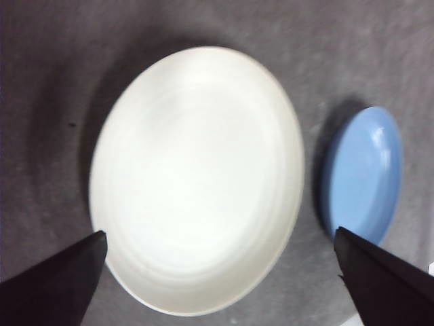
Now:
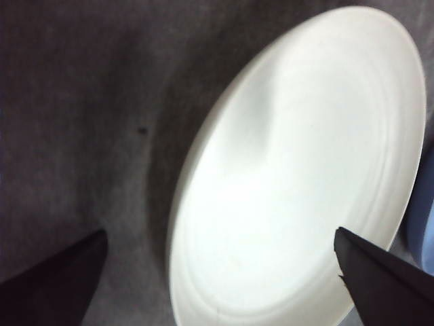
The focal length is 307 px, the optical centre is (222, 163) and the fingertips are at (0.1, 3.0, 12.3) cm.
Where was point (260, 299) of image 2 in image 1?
[184, 263]
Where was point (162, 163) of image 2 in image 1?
[88, 148]
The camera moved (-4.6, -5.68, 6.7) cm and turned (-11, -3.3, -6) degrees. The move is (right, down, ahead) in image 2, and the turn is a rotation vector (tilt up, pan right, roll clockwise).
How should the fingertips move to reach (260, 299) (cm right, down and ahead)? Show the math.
Same point in image 1: (184, 263)
Lens distortion: small
Corrected for the turn = (184, 263) rotated by (11, 3.3, 6) degrees = (196, 197)
Parallax in y = 197 - 299 = -102 px
Pixels from centre = 197 - 163 = 34 px
Depth = (focal length * move down - pixels from centre * move ahead) / parallax = (307 * (-5.68) - 34 * 6.7) / (-102) = (-1743.76 - 227.8) / (-102) = -1971.56 / (-102) = 19.3 cm
Right of the camera = (x - centre x) * depth / focal length = (260 - 222) * 19.3 / 307 = 2.4 cm
Down from the camera = (y - centre y) * depth / focal length = (299 - 163) * 19.3 / 307 = 8.5 cm
From the fingertips = (right, down, depth) - fingertips = (2.4, 8.5, 19.3) - (0.1, 3.0, 12.3) = (2.3, 5.5, 7.0) cm
Would closing now pinch that exact spot? no
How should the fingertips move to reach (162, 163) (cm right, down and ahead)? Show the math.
Same point in image 1: (88, 148)
Lens distortion: small
Corrected for the turn = (88, 148) rotated by (11, 3.3, 6) degrees = (110, 75)
Parallax in y = 75 - 163 = -88 px
Pixels from centre = 75 - 163 = -88 px
Depth = (focal length * move down - pixels from centre * move ahead) / parallax = (307 * (-5.68) - (-88) * 6.7) / (-88) = (-1743.76 - (-589.6)) / (-88) = -1154.16 / (-88) = 13.1 cm
Right of the camera = (x - centre x) * depth / focal length = (162 - 222) * 13.1 / 307 = -2.6 cm
Down from the camera = (y - centre y) * depth / focal length = (163 - 163) * 13.1 / 307 = 0.0 cm
From the fingertips = (right, down, depth) - fingertips = (-2.6, 0.0, 13.1) - (0.1, 3.0, 12.3) = (-2.7, -3.0, 0.8) cm
Would closing now pinch that exact spot? no
